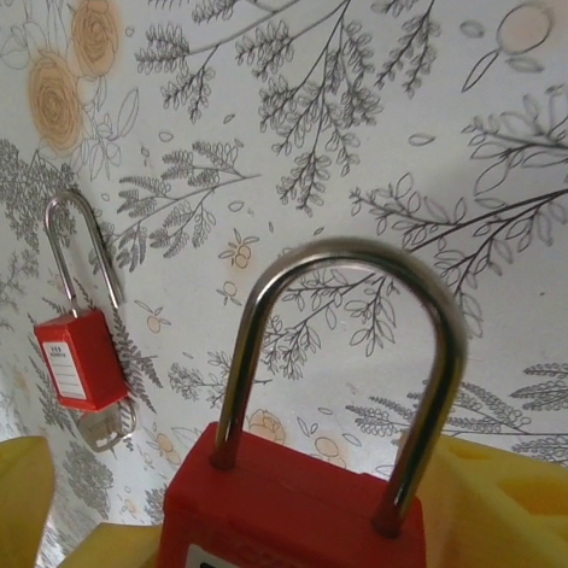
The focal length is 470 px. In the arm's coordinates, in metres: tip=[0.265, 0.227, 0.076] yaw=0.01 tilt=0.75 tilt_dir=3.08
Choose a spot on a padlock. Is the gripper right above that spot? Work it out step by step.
Padlock: at (294, 509)
Where the gripper would land: (371, 337)
Error right in the image ≈ 0.020 m, ignoring height (the point only appears left of the landing spot because of the viewpoint)
Error up in the image ≈ 0.006 m, ignoring height (the point only appears below the landing spot because of the viewpoint)
Image right, in the arm's axes = (cos(yaw), sin(yaw)) = (cos(0.01), sin(0.01)) = (1.000, 0.010)
Image up, in the arm's axes = (-sin(yaw), cos(yaw)) = (-0.010, 1.000)
Move = error right · image right + error up · image up = 0.020 · (1.000, 0.010) + 0.006 · (-0.010, 1.000) = (0.020, 0.006) m
New position = tip + move = (0.265, 0.227) + (0.020, 0.006) = (0.285, 0.233) m
Distance to move = √(0.020² + 0.006²) = 0.021 m
Lined up (within 0.02 m)? 0.021 ≥ 0.02, so no
